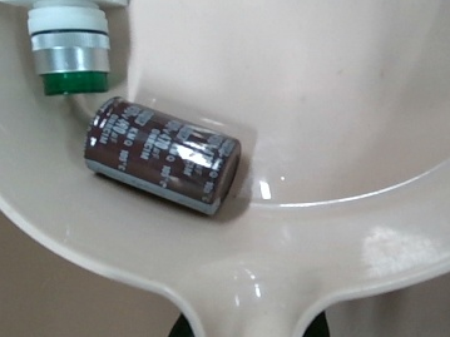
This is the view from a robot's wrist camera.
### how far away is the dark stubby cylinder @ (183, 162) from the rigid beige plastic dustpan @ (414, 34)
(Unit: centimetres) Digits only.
10.1

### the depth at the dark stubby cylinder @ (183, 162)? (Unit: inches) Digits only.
7.3

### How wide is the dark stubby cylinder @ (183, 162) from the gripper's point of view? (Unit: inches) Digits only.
1.2

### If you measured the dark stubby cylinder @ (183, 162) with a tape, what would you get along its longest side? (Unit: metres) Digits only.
0.059

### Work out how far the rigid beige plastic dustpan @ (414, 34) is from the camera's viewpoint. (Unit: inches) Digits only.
7.4

